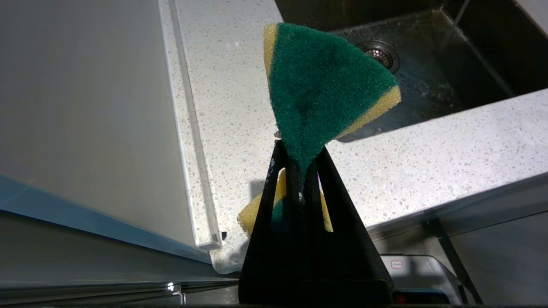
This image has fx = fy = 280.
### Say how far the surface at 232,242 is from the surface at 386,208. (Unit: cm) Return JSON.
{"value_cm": 16.8}

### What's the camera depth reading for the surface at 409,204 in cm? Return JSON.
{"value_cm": 29.8}

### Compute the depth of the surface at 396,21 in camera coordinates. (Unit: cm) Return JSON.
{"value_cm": 65.9}

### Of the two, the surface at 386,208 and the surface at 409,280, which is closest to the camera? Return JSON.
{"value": "surface at 386,208"}

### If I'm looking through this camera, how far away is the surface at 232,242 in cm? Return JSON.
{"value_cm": 28.9}

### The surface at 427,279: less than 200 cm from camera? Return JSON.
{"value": true}

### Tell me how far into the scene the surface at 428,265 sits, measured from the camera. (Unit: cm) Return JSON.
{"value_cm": 90.8}

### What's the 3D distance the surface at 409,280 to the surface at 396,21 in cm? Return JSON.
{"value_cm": 77.3}

